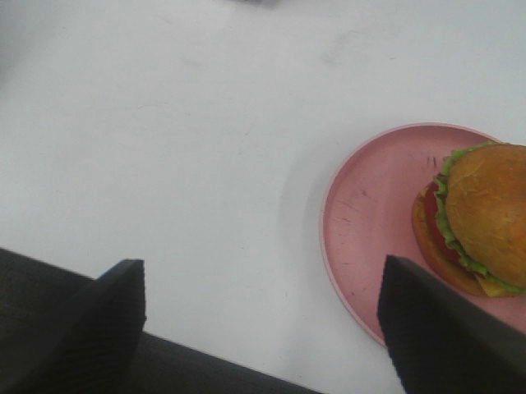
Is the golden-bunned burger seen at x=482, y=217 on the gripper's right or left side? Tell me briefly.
Right for the golden-bunned burger seen at x=482, y=217.

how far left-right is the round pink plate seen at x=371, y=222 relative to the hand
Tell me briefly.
9.6 cm right.

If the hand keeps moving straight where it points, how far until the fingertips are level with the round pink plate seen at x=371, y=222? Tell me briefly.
Approx. 21.0 cm.

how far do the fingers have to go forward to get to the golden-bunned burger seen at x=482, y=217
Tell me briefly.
14.1 cm from the fingertips.

